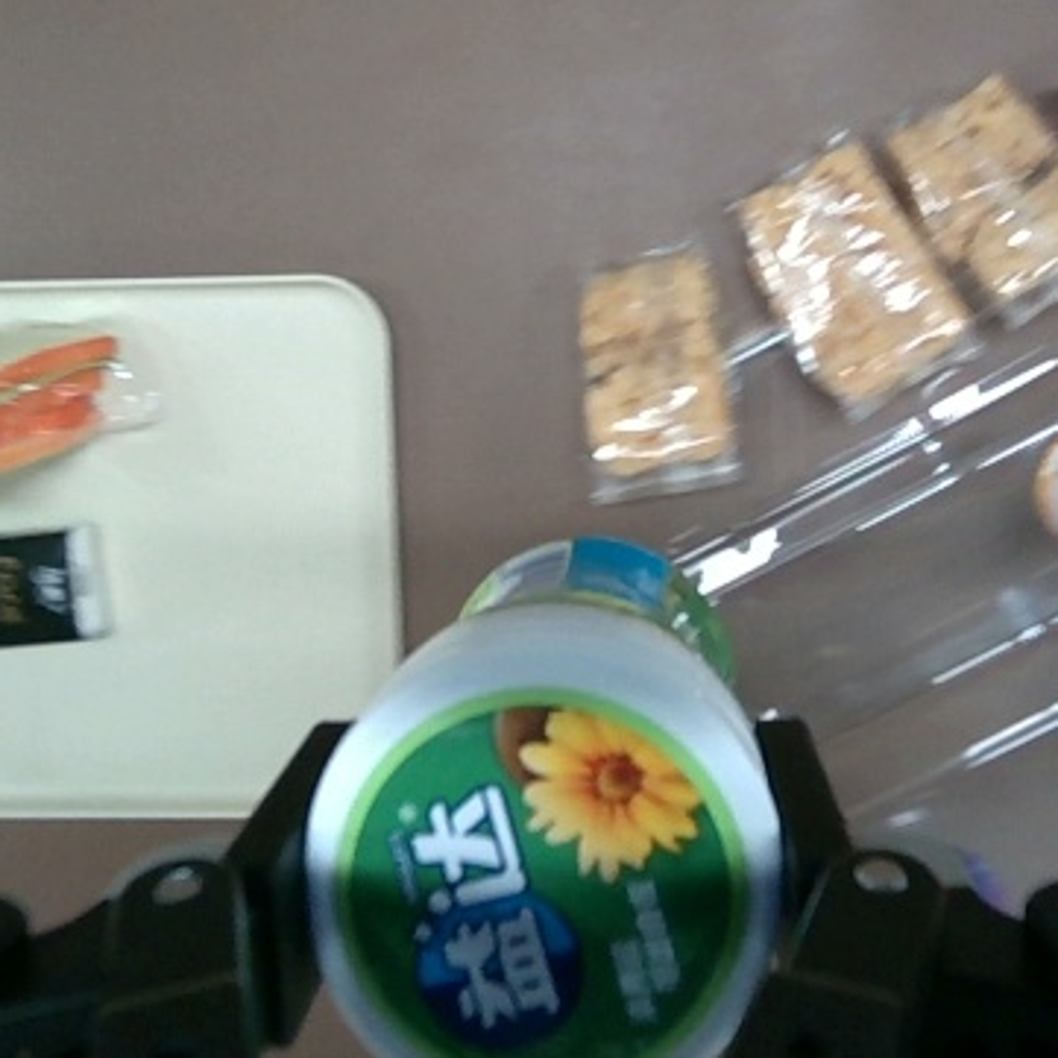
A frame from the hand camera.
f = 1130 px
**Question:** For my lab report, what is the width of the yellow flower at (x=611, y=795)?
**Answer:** Just about 1.8 cm.

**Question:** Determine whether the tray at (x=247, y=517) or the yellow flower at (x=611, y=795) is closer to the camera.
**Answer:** The closer one is the yellow flower.

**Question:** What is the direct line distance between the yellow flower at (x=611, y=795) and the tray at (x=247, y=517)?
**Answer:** I'd say 46.6 cm.

